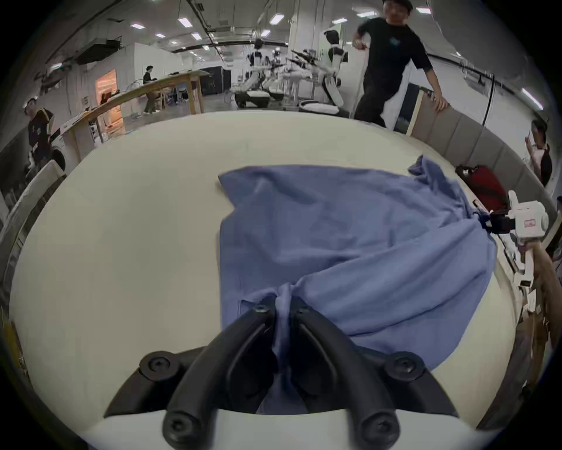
lens-to-spot at pixel [330, 148] distance (millimeters) = 346
depth order the spot at pixel [214, 134] vs the spot at pixel [161, 290] - farther = spot at pixel [214, 134]
camera depth of the spot at pixel [203, 153] (millimeters) = 285
the spot at pixel [383, 133] z-depth (millimeters) = 648
depth at the spot at pixel [352, 108] (millimeters) = 2511
range the spot at pixel [214, 134] to the spot at pixel [161, 290] (millimeters) = 398
